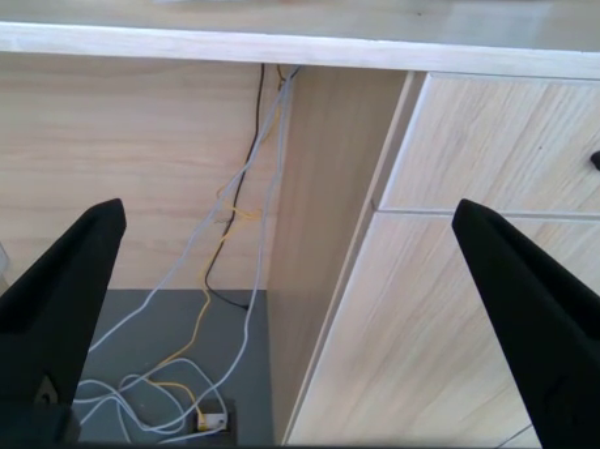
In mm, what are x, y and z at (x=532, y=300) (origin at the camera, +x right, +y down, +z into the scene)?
(51, 17, 98)

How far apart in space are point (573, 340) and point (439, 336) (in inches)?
21.36

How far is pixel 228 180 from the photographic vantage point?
36.96 inches

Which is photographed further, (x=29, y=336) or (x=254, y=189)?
(x=254, y=189)

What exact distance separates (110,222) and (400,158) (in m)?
0.28

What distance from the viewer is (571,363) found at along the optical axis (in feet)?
0.28

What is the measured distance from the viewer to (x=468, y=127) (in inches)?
13.30

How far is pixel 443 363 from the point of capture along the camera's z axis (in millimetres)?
653

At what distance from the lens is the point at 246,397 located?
103.6 cm

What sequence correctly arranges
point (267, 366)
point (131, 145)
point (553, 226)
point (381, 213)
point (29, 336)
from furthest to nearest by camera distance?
point (267, 366), point (131, 145), point (553, 226), point (381, 213), point (29, 336)

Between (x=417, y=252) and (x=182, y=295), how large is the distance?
87.4 cm

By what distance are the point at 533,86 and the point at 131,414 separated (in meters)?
1.03

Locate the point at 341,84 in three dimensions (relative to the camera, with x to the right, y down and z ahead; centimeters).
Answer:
(4.4, -15.2, 47.3)

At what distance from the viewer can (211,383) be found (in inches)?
40.93

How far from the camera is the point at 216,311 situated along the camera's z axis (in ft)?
3.80

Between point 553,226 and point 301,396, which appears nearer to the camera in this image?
point 553,226

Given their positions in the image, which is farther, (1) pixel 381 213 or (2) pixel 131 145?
(2) pixel 131 145

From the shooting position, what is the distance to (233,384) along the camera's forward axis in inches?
41.38

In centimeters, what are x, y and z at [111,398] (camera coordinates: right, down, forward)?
(-45.6, 42.4, 98.8)

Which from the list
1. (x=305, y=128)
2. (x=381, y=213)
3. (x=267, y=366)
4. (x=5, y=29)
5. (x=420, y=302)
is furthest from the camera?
(x=267, y=366)

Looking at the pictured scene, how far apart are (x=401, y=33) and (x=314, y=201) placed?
34.2 cm

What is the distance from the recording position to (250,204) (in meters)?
0.99

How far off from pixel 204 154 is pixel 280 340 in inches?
16.75
